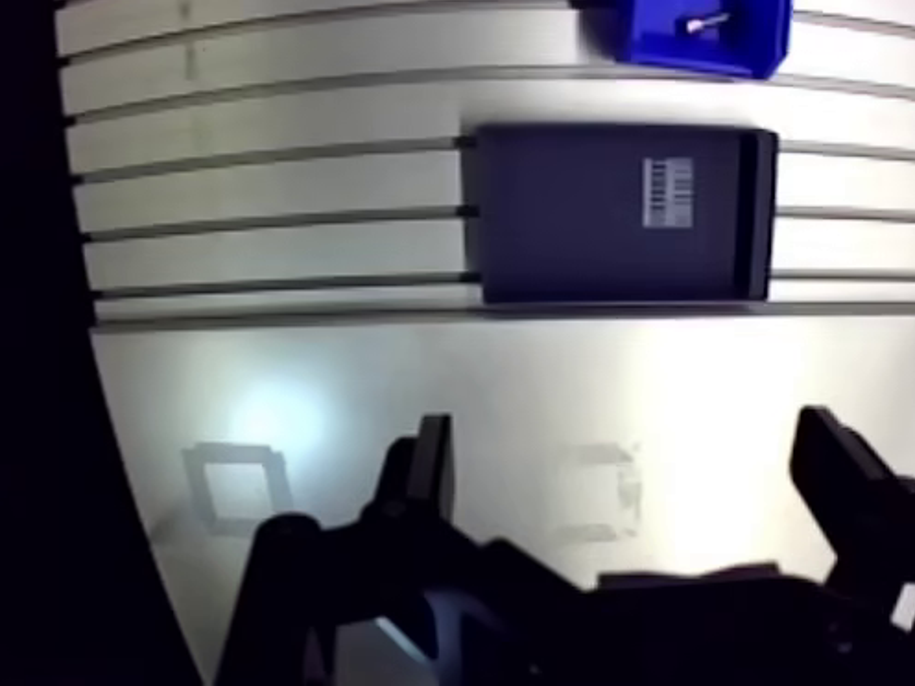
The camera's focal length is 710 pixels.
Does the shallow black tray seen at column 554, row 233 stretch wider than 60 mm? Yes.
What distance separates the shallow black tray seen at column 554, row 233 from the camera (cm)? Roughly 50.3 cm.
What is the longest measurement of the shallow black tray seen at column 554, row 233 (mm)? Roughly 226 mm.
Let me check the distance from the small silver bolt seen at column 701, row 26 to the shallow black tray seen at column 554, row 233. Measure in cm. Roughly 18.4 cm.
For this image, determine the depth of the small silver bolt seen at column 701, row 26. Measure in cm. Roughly 44.2 cm.
